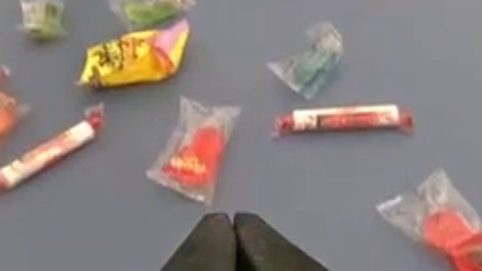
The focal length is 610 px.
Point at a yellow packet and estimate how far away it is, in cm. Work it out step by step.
Position in the image: (141, 57)
Edge pixels: (82, 71), (186, 47)
Apparent size = √((186 − 82)² + (71 − 47)²) = 107 px
True size ≈ 7.5 cm
Distance = focal length × true size / apparent size = 610 × 7.5 / 107 = 42.8 cm
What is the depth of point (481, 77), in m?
0.40
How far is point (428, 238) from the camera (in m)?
0.29
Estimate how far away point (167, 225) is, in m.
0.32
